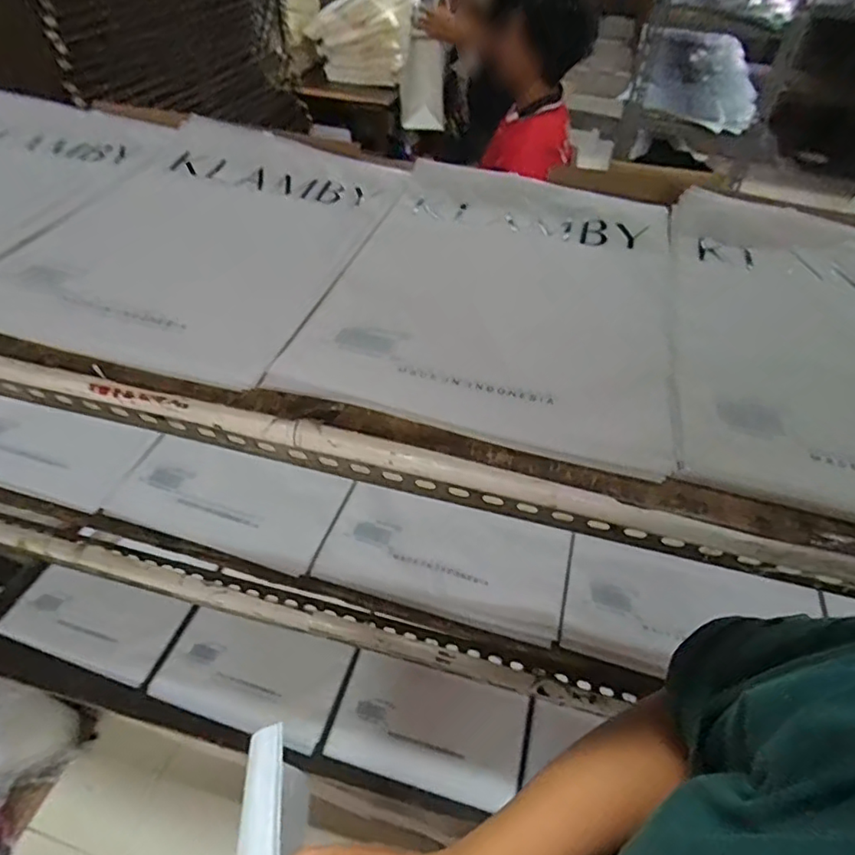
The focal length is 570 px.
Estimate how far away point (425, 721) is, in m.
0.913
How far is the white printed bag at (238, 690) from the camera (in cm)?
97.3
